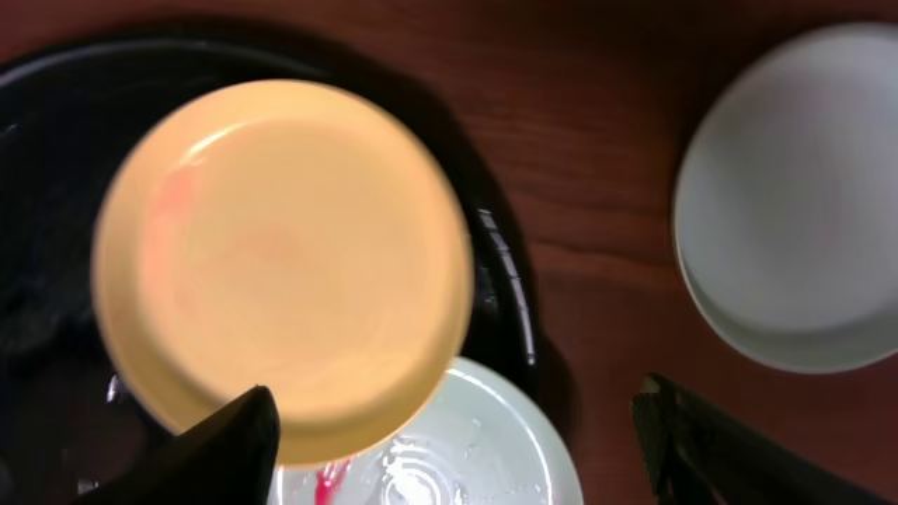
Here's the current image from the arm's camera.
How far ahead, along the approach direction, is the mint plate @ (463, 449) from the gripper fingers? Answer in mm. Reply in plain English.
Measured along the approach axis, the fingertips are short of the mint plate @ (463, 449) by 125 millimeters.

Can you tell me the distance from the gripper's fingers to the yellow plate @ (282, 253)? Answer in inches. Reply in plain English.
Measured from the fingertips, the yellow plate @ (282, 253) is 7.0 inches away.

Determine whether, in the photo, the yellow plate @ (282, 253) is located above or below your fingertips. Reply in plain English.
In the photo, the yellow plate @ (282, 253) is above the fingertips.

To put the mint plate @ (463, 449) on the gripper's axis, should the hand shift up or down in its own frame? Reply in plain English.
To aim directly at the mint plate @ (463, 449), the end effector must shift, in its own frame, down.

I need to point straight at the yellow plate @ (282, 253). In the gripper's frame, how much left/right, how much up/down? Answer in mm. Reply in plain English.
The sideways and vertical offset from the gripper's axis to the yellow plate @ (282, 253) is 89 millimeters to the left and 33 millimeters down.

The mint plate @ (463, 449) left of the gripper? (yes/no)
no

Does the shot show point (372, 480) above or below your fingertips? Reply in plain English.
In the shot, point (372, 480) is below the fingertips.

